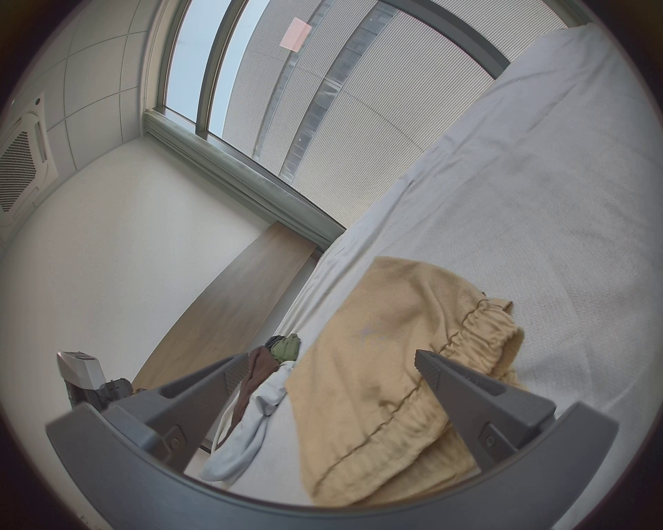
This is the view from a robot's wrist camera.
Estimate how far from the lens the surface at <279, 269> is. Answer in centimeters.
Answer: 118.2 centimeters
Camera-to-surface at <441, 340> range? Answer in centimeters.
Answer: 12.0 centimeters
which is nearer, the surface at <287, 154> or the surface at <209, 292>
Answer: the surface at <209, 292>
Find the distance between the surface at <278, 192> and the camera. Answer in centimeters.
Answer: 119.6 centimeters
Find the depth of the surface at <280, 143>. Answer in centimeters.
Answer: 111.2 centimeters
i need the depth for the surface at <345, 415>
Answer in centimeters.
Answer: 13.0 centimeters
